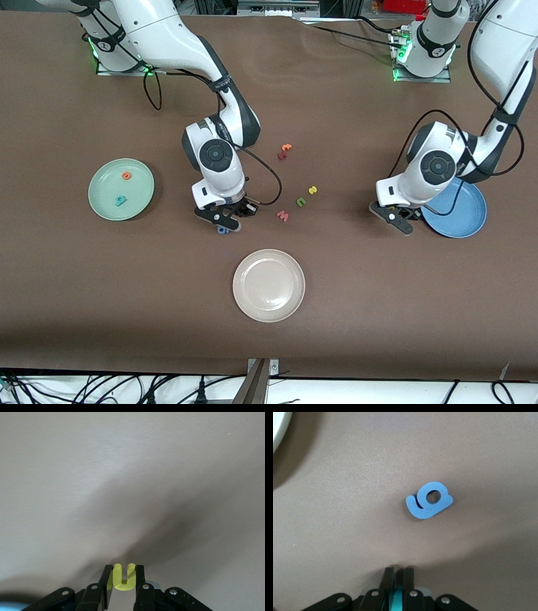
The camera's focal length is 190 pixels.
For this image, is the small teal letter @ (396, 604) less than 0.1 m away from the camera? No
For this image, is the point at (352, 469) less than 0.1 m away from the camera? No
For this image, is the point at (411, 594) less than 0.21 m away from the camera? Yes
